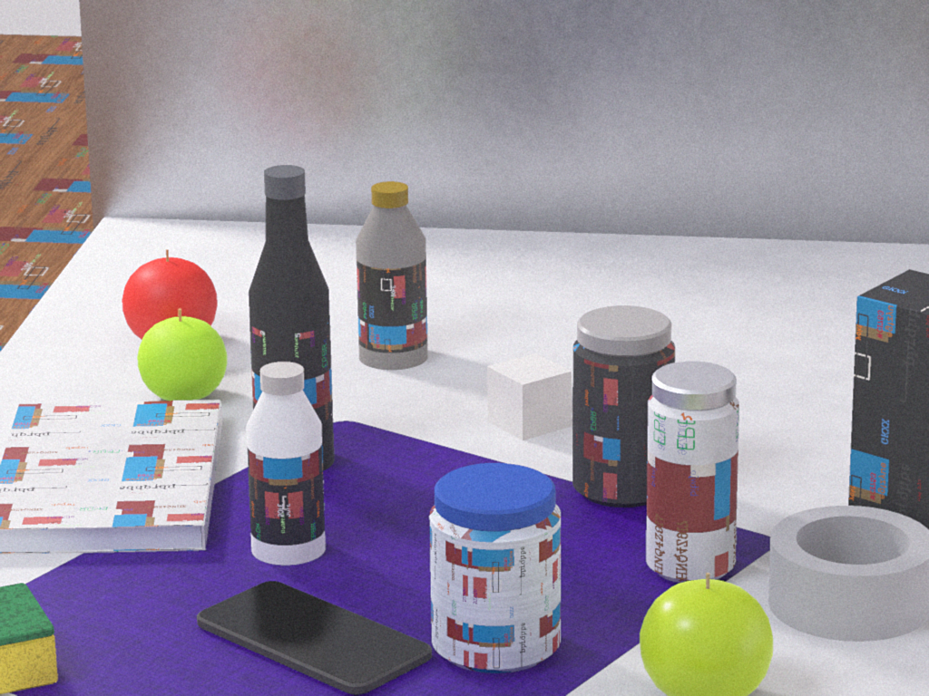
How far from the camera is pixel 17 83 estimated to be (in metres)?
6.268

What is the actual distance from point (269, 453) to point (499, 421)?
299mm

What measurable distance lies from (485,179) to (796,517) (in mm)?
770

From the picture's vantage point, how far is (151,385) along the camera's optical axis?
7.446 feet

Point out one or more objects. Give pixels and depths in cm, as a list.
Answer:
- bottle (292,300): 210.1 cm
- cube (529,396): 220.2 cm

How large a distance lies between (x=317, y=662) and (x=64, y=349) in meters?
0.626

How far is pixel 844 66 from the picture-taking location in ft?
8.429

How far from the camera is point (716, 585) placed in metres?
1.801

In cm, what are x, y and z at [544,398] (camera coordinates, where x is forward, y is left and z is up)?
(221.1, -6.2, -3.9)

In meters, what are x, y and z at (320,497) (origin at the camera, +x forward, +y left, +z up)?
(2.011, 0.101, -0.105)

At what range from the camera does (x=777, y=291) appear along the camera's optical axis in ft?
8.237

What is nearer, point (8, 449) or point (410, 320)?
point (8, 449)

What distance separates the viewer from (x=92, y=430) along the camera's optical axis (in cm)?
218.9

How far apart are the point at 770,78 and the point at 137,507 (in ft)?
2.673

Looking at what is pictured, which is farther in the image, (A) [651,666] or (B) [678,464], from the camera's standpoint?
(B) [678,464]

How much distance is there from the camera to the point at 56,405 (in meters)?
2.235

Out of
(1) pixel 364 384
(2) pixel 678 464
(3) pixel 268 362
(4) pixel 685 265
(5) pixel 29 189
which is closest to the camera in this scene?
(2) pixel 678 464

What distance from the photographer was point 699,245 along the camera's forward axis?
2.625 m
